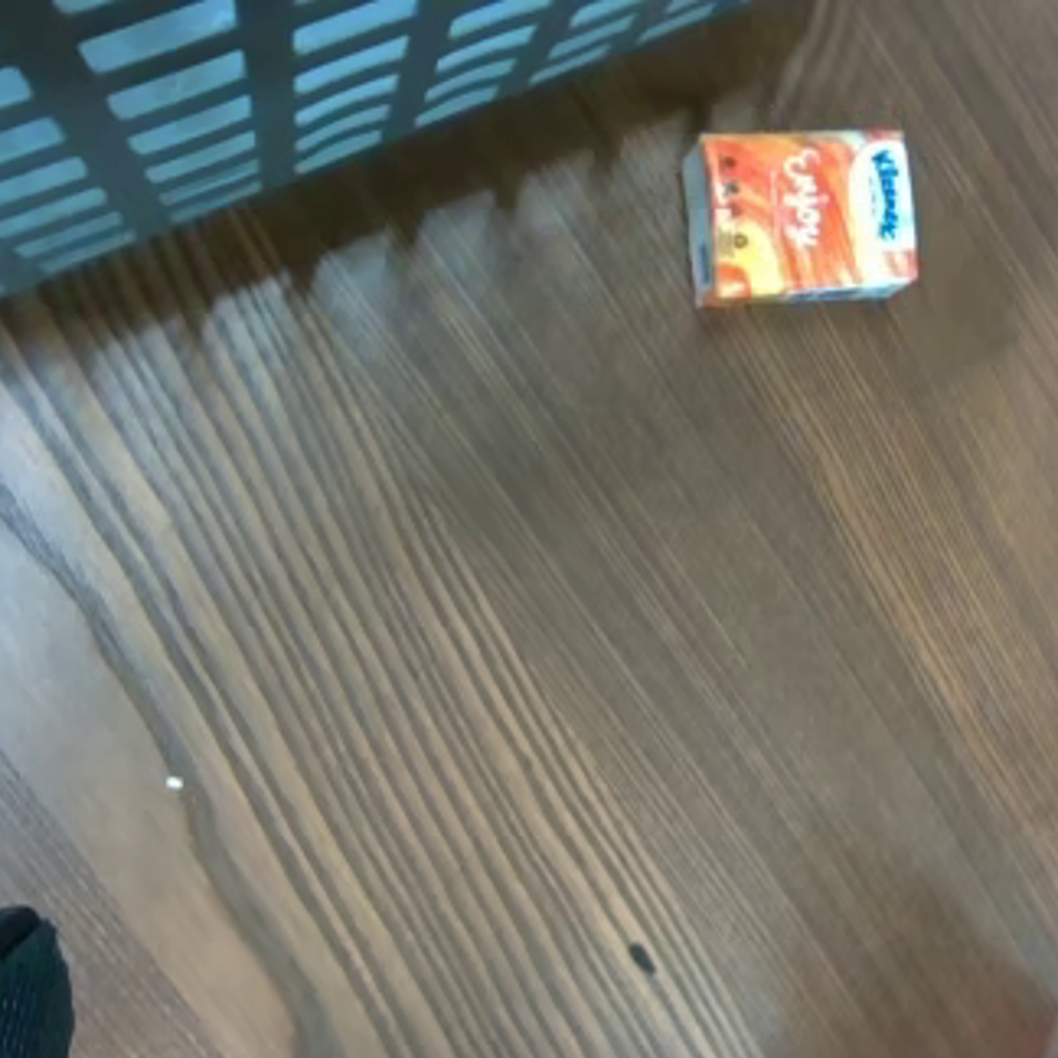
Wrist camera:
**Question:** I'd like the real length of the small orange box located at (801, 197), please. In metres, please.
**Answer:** 0.076

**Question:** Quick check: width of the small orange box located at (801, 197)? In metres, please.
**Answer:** 0.052

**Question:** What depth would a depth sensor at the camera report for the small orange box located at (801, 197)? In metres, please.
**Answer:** 0.346

